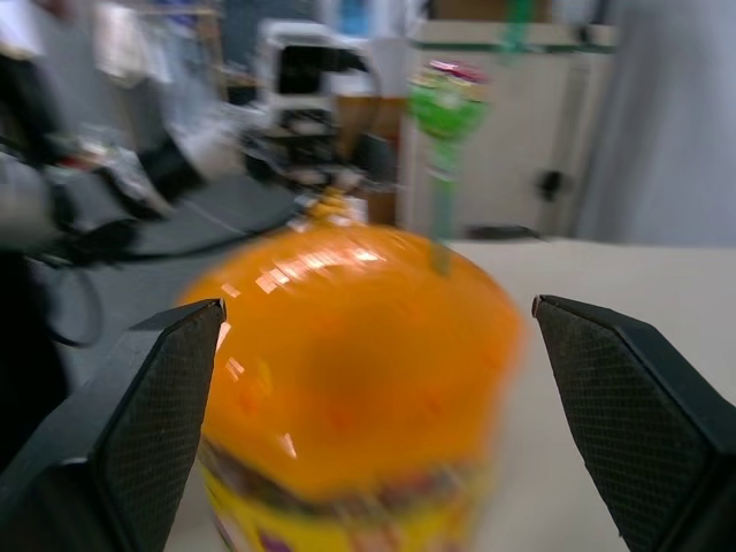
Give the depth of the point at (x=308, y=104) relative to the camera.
31.4 cm

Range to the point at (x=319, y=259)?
20.3 cm

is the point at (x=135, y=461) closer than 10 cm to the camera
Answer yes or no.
yes

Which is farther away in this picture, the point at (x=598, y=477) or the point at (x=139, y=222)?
the point at (x=139, y=222)

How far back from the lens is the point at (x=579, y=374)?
8.5 cm

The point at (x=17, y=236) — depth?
33.8 cm

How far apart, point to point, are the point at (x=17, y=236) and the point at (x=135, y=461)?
36.3 cm

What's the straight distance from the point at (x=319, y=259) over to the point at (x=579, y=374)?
13.5 cm

